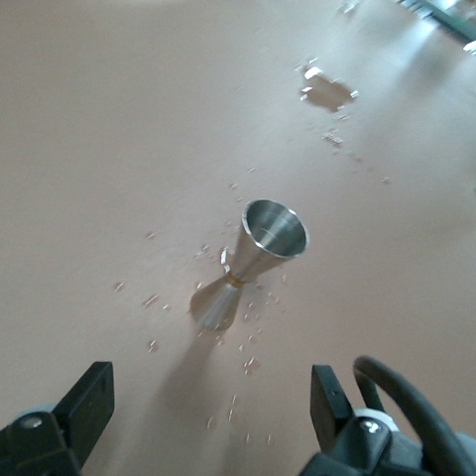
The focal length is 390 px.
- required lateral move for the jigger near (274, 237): right
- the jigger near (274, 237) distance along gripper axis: 4.6 inches
